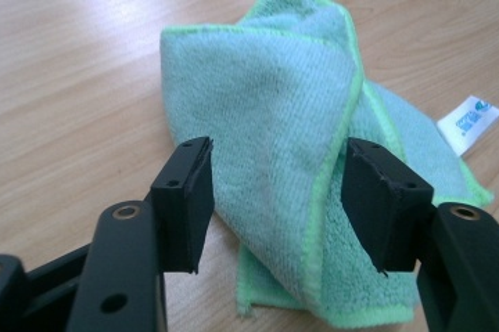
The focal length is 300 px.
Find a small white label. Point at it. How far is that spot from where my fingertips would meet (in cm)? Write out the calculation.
Where the fingertips would meet: at (286, 171), depth ≈ 11.2 cm
Small white label: at (469, 123), depth ≈ 16.7 cm
Ahead = object depth - fingertip depth = 16.7 - 11.2 = 5.5 cm
Right of the fingertips ≈ 10.8 cm
Down from the fingertips ≈ -2.6 cm
Distance = sqrt(ahead^2 + right^2 + down^2) = sqrt(5.5^2 + 10.8^2 + (-2.6)^2) = 12.4 cm
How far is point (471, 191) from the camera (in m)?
0.155
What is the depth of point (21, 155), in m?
0.164
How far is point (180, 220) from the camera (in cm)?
7.7
